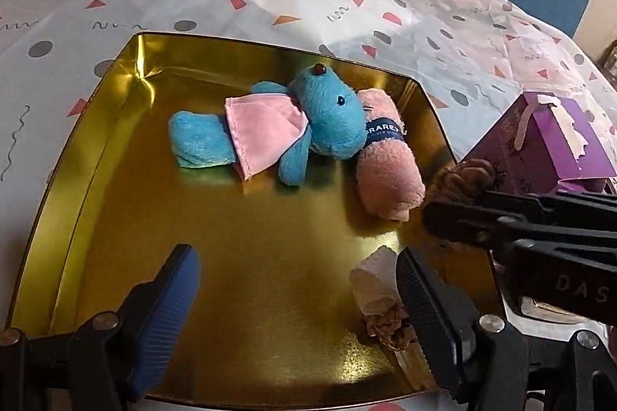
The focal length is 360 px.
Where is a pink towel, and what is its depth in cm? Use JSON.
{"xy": [391, 188], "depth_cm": 25.8}
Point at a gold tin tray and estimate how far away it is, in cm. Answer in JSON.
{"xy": [275, 334], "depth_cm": 19.6}
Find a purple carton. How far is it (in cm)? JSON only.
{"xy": [543, 145], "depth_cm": 21.3}
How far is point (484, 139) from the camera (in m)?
0.29
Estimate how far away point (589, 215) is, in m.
0.14
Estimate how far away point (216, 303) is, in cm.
20.1
